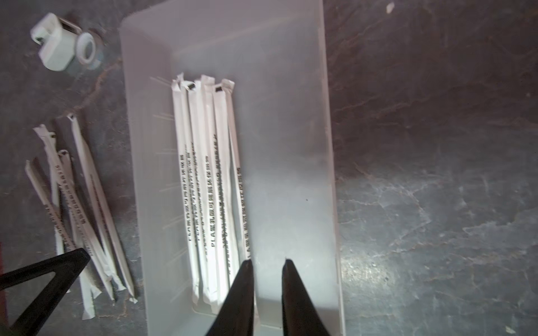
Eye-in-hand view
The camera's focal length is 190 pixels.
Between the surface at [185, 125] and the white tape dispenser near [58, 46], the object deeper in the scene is the white tape dispenser near [58, 46].
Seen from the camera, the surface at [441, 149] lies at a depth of 6 inches.
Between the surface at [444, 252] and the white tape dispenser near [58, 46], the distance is 19 inches.
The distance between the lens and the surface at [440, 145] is 6 inches.
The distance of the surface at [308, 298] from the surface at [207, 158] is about 6 inches.
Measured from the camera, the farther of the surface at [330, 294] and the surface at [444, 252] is the surface at [330, 294].
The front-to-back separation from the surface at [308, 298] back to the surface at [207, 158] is 5 inches.
